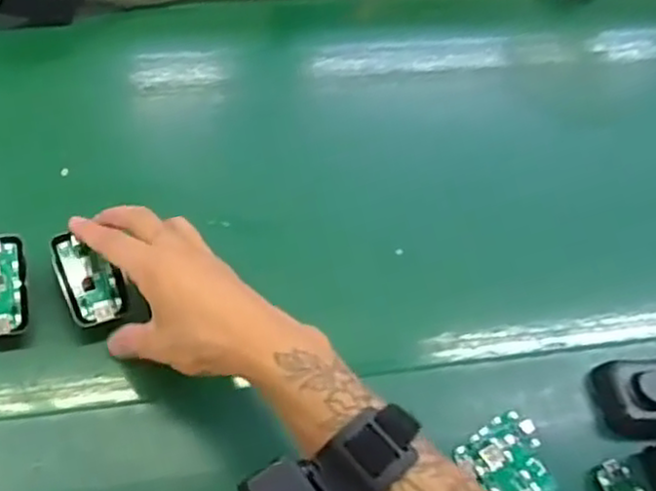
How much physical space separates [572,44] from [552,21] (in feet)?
0.209

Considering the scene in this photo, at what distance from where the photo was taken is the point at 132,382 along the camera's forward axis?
18.42 inches

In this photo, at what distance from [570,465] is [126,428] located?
0.298 meters

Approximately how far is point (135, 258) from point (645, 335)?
1.381 feet

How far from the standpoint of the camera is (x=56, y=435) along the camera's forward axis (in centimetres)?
42.9

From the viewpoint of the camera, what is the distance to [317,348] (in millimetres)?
418

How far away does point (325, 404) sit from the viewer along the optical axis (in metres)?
0.392

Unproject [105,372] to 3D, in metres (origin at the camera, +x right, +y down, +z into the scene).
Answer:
(-0.153, 0.088, 0.466)

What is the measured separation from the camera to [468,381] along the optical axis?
54.8 cm

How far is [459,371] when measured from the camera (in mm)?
552

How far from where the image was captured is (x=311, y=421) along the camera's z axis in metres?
0.395

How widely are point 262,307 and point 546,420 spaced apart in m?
0.231

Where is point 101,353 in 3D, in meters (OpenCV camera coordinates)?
(-0.158, 0.076, 0.474)

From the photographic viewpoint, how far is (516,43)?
916 mm

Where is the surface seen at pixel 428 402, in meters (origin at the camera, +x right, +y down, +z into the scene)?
(0.062, 0.110, 0.531)

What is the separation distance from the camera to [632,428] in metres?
0.553
